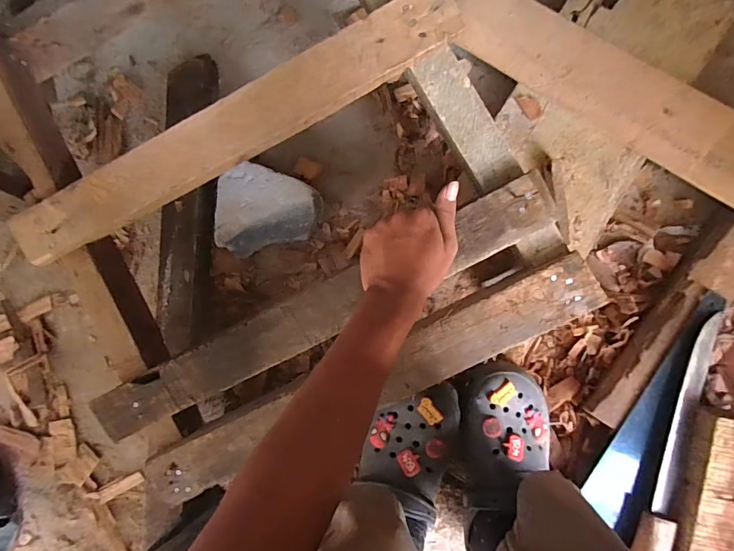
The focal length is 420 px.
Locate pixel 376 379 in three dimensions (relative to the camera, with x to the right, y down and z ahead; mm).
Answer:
(7, 85, 342)

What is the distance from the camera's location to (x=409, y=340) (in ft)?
1.50

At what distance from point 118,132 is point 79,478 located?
0.53 m

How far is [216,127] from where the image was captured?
0.42 meters

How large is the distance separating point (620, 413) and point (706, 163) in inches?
12.38

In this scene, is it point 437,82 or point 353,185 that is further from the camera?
point 353,185

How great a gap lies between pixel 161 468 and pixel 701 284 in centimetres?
66.8

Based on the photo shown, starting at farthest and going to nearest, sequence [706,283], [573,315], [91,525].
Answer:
[91,525] → [706,283] → [573,315]

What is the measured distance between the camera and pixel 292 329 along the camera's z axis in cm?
45.4

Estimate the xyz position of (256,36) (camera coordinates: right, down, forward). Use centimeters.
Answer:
(-17.4, -37.4, 64.9)

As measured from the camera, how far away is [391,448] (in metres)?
0.50

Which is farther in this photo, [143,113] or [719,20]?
[143,113]

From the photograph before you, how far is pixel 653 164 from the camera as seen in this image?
53.9 cm

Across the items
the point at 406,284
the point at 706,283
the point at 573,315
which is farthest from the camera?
the point at 706,283

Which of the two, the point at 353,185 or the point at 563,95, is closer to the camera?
the point at 563,95

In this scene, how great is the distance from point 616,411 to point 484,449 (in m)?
0.17

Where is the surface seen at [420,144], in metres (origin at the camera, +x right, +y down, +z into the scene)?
(0.074, -0.185, 0.590)

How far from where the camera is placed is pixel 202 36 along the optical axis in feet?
2.08

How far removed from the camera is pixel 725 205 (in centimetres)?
51.5

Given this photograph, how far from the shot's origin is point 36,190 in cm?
45.7

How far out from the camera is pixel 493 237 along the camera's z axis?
0.44 metres

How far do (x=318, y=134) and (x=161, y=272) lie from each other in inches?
11.62

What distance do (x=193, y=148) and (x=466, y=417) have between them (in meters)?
0.43
